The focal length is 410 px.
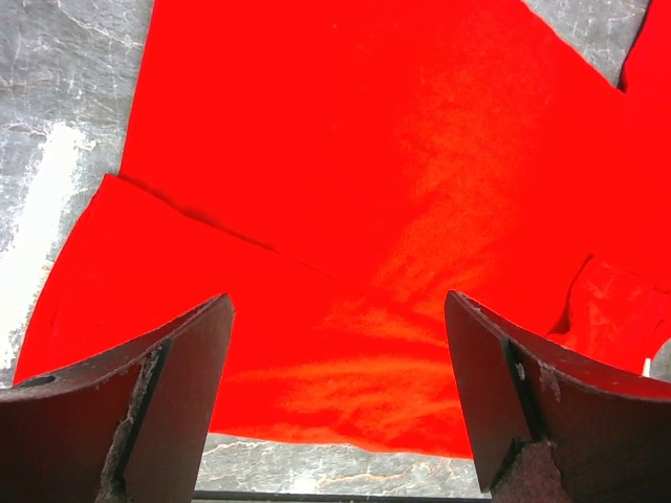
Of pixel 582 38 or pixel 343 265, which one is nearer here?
pixel 343 265

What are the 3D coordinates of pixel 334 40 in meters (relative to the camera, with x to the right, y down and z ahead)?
(-0.004, -0.129, 0.247)

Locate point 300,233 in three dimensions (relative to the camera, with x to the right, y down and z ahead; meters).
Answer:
(-0.026, -0.013, 0.261)

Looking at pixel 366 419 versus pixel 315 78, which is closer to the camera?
pixel 315 78

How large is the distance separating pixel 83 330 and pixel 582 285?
0.414 metres

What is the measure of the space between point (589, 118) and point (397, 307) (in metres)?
0.241

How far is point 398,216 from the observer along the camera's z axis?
291mm

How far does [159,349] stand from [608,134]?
418 millimetres

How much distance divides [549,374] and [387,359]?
241 millimetres

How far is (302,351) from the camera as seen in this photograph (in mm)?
278

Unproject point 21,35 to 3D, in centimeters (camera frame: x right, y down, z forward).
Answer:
(-14.6, -9.9, 18.6)

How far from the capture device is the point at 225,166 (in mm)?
234

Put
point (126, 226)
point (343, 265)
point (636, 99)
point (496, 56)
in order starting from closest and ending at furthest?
point (126, 226), point (343, 265), point (496, 56), point (636, 99)

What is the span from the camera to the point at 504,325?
0.354 ft

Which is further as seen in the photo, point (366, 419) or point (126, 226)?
point (366, 419)

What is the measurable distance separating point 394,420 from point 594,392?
288mm

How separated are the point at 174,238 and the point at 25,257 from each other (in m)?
0.070

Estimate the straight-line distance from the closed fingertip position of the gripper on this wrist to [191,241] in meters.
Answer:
0.120

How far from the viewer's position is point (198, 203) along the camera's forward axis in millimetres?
231

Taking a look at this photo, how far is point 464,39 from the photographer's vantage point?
28.6 centimetres

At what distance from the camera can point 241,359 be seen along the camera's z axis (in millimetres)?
260

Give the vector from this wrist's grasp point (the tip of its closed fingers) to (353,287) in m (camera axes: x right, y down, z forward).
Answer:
(0.010, 0.005, 0.137)

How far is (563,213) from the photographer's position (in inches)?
14.38

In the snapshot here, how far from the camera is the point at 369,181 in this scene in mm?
276

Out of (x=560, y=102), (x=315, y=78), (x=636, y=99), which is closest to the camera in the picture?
(x=315, y=78)

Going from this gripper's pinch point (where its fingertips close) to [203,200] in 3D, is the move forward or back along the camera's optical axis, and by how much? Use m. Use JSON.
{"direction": "forward", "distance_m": 0.083}

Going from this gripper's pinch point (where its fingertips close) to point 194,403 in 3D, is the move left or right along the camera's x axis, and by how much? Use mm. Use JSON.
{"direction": "left", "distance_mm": 38}
